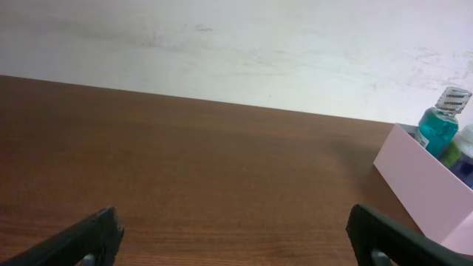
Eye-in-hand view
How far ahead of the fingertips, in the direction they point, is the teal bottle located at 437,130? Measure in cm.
26.4
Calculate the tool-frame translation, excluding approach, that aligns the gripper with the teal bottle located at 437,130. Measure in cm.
right 31.2, then down 8.6
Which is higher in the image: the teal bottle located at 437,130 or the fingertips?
the teal bottle located at 437,130
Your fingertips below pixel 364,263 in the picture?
no
